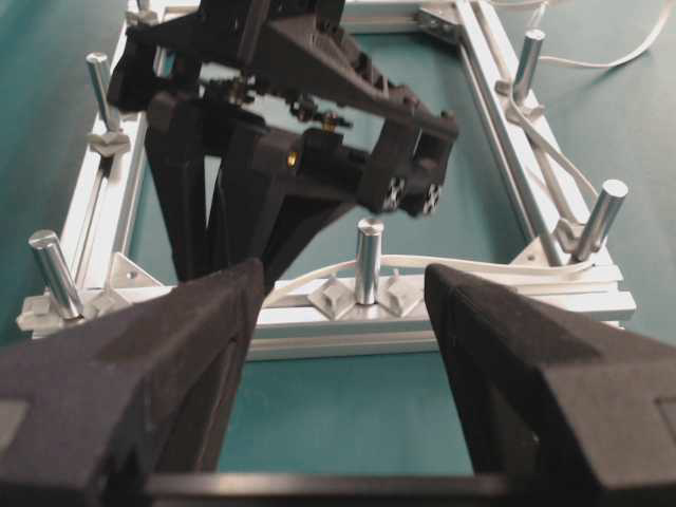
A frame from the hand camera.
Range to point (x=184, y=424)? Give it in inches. 5.1 inches.
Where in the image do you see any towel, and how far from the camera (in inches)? Can't see any towel.
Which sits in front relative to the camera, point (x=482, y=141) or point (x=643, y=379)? Point (x=643, y=379).
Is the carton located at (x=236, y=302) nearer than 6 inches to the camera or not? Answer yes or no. Not in the image.
